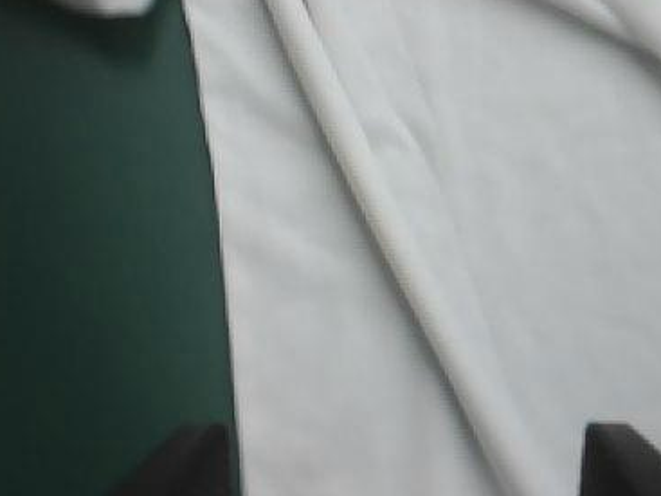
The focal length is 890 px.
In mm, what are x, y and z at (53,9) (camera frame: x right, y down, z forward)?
(-103, -89, 345)

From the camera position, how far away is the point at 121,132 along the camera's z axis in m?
0.33

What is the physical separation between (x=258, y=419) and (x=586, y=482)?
0.20 meters

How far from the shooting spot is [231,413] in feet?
1.00

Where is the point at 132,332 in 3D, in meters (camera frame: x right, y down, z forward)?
(-0.067, 0.029, 0.310)

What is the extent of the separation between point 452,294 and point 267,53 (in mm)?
118

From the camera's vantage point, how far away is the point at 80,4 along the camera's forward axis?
349mm

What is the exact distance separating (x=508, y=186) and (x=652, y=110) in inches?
2.82

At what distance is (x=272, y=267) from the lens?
0.31 meters

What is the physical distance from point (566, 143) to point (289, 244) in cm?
11.7

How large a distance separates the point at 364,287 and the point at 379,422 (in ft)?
0.16

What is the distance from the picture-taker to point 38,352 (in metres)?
0.30

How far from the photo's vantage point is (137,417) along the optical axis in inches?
11.88

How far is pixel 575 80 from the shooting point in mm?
354

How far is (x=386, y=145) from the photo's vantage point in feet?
1.11

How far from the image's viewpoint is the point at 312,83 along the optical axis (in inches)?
13.35

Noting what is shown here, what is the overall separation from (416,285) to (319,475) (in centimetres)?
7.4

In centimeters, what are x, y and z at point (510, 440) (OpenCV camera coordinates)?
(6.3, 6.7, 30.7)
